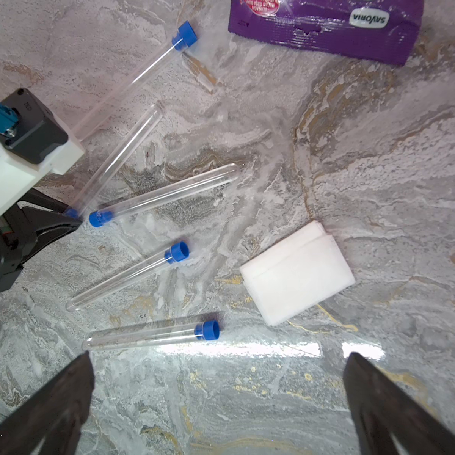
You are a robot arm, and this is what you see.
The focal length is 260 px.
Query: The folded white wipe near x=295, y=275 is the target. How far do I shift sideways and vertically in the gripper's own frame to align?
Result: right: 6.2 centimetres / down: 3.7 centimetres
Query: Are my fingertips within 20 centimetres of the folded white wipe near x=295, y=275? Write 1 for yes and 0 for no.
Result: 1
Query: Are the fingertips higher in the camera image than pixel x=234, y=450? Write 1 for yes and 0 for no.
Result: 1
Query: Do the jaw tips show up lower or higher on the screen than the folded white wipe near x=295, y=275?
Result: lower
